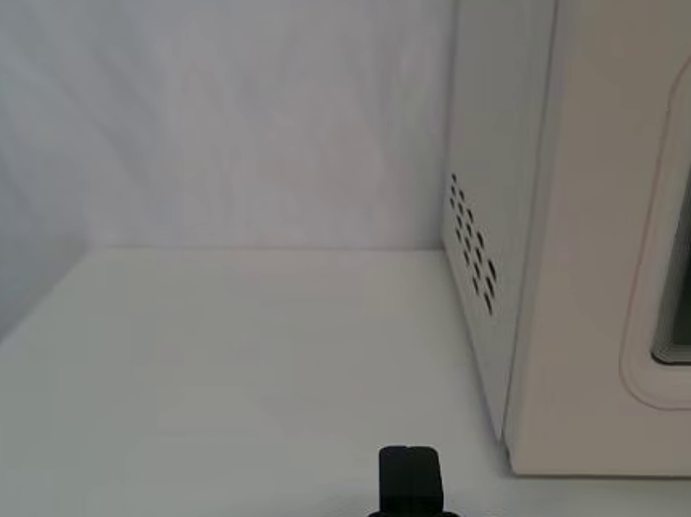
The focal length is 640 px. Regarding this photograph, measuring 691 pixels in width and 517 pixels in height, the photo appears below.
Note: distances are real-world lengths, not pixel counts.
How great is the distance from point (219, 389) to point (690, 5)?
31.6cm

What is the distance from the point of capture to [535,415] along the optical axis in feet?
0.999

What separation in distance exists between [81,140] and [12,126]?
2.15 inches

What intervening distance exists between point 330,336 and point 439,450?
125mm

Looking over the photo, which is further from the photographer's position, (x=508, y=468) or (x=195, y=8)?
(x=195, y=8)

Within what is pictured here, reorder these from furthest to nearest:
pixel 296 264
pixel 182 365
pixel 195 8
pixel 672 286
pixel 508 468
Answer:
1. pixel 296 264
2. pixel 195 8
3. pixel 182 365
4. pixel 508 468
5. pixel 672 286

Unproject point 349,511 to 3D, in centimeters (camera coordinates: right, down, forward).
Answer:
(0.2, 12.4, 31.5)

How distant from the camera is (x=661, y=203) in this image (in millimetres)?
254

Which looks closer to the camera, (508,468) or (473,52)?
(508,468)

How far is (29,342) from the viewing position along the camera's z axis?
1.430 feet

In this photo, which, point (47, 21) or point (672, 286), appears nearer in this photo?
point (672, 286)

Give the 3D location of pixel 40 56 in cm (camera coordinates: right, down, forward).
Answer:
(-23.6, -15.7, 49.5)

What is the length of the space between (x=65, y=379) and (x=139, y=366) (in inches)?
1.71

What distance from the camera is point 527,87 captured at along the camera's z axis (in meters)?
0.293

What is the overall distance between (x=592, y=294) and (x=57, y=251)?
18.49 inches

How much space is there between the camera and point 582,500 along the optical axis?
1.053 ft

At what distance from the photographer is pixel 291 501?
0.320 meters

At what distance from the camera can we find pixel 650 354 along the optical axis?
284 millimetres

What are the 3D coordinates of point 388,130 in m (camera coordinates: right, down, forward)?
(0.035, -0.105, 0.521)

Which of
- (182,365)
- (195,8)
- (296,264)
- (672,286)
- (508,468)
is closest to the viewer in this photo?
(672,286)

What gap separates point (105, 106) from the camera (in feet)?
1.685

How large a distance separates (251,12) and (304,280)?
21.2 cm

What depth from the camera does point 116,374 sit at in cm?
40.6
